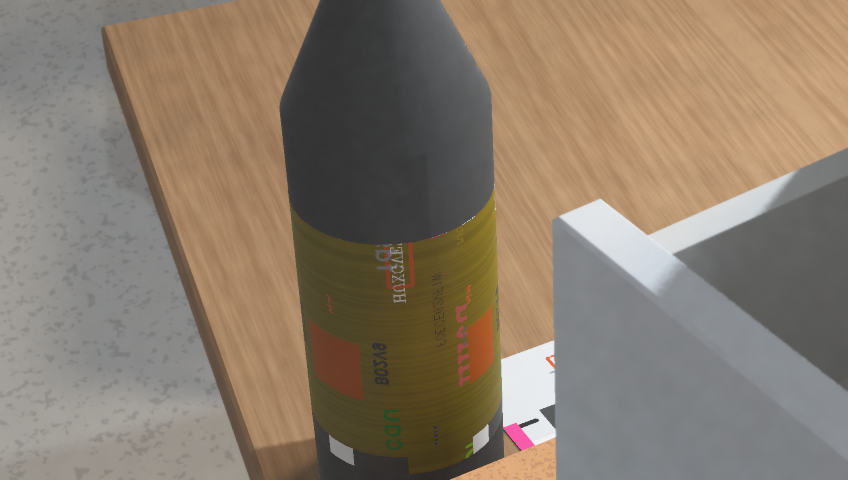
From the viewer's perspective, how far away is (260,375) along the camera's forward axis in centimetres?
90.4

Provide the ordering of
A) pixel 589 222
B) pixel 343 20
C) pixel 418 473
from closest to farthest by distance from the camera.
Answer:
pixel 589 222 < pixel 343 20 < pixel 418 473

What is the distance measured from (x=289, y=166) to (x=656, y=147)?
34.3 centimetres

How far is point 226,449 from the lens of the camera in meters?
2.062

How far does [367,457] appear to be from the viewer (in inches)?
31.05

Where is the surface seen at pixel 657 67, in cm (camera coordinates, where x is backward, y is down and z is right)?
(-109.4, -9.2, 12.4)

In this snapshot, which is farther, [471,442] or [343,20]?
[471,442]

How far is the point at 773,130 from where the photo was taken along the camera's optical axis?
1.040 meters

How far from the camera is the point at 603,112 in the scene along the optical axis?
3.481 ft

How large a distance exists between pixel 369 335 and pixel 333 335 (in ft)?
0.053

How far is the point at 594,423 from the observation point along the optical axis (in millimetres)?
426

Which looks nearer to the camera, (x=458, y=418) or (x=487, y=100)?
(x=487, y=100)

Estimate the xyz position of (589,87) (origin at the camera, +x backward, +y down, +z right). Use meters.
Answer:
(-1.081, -0.080, 0.087)

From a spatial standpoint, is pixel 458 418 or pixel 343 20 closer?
pixel 343 20

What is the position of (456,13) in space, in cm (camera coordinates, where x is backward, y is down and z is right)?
(-115.0, -12.7, 1.8)

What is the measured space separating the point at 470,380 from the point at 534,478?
4.6 centimetres

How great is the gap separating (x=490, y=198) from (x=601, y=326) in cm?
33.9

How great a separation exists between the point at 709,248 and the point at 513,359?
1.578ft

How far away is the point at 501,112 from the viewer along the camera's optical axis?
1.066 metres

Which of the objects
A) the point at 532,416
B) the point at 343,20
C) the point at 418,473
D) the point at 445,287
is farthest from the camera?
the point at 532,416

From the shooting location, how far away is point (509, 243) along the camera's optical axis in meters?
0.974

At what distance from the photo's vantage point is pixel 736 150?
1.027 metres

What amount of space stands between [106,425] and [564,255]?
173.6 centimetres
